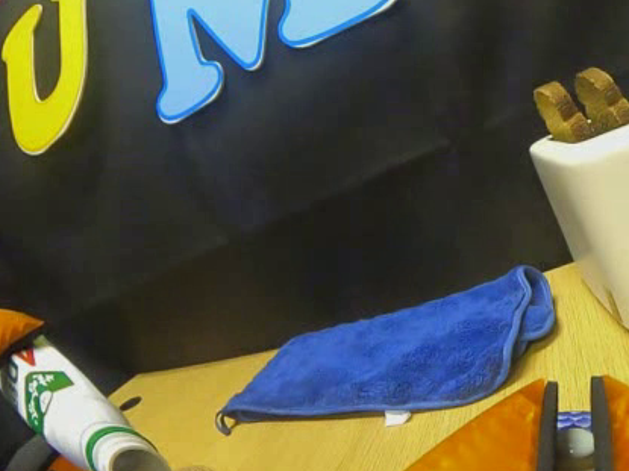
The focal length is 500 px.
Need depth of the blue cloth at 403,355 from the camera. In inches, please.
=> 15.9
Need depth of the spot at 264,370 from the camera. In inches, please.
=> 23.2
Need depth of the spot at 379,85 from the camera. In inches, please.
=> 20.5
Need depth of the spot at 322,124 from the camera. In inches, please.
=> 22.0
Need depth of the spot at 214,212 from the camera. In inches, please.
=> 25.7
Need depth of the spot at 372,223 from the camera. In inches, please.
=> 22.6
